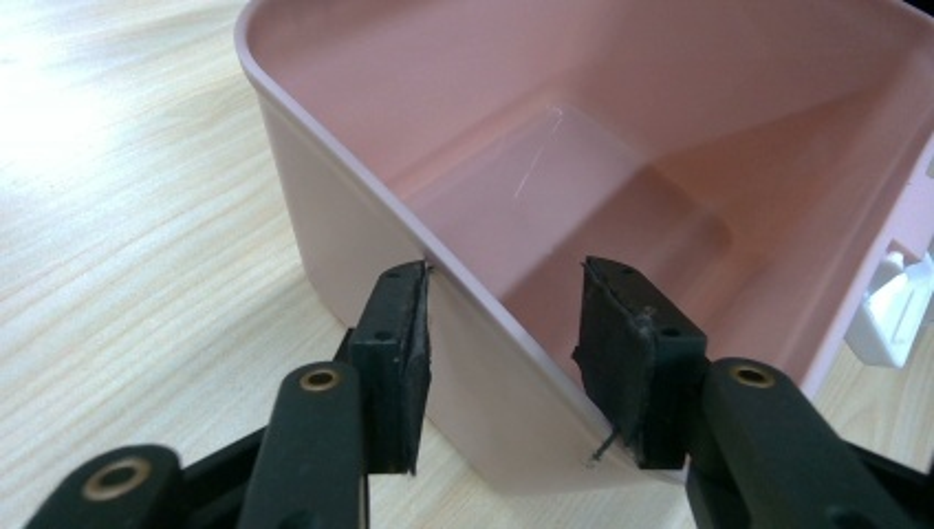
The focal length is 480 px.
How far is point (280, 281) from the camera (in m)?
0.23
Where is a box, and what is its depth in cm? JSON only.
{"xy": [571, 142], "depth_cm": 30.1}
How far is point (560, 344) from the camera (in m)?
0.23
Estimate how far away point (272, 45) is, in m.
0.14
